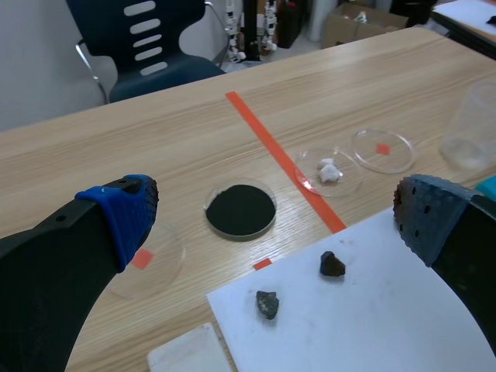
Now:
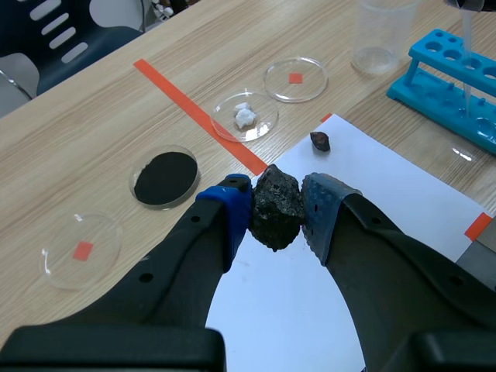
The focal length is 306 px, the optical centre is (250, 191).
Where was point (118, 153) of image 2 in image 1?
[196, 172]
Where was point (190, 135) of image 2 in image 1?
[270, 174]
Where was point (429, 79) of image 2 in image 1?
out of view
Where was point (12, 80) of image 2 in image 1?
[96, 77]
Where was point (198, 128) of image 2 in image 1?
[279, 170]
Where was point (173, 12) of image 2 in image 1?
[246, 57]
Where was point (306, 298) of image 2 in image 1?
out of view
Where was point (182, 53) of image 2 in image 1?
[274, 96]
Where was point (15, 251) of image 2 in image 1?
hidden
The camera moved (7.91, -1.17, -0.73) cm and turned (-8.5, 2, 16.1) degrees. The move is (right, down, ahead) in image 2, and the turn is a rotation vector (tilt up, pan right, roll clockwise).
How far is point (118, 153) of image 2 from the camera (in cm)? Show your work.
Match in image 1: (196, 172)
Lens distortion: small
With the camera's turn undone = (196, 172) rotated by (8.5, -2, -16.1) degrees = (174, 144)
Disparity in x = 174 − 118 = 56 px
Pixels from centre = 174 − 250 = -76 px
Depth = (focal length × move right − pixels from centre × move ahead) ÷ disparity = (306 × 7.91 − (-76) × (-0.73)) ÷ 56 = (2420.46 − 55.48) ÷ 56 = 2364.98 ÷ 56 = 42.2 cm
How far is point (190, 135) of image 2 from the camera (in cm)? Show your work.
Match in image 1: (270, 174)
Lens distortion: small
With the camera's turn undone = (270, 174) rotated by (8.5, -2, -16.1) degrees = (248, 125)
Disparity in x = 248 − 190 = 58 px
Pixels from centre = 248 − 250 = -2 px
Depth = (focal length × move right − pixels from centre × move ahead) ÷ disparity = (306 × 7.91 − (-2) × (-0.73)) ÷ 58 = (2420.46 − 1.46) ÷ 58 = 2419 ÷ 58 = 41.7 cm
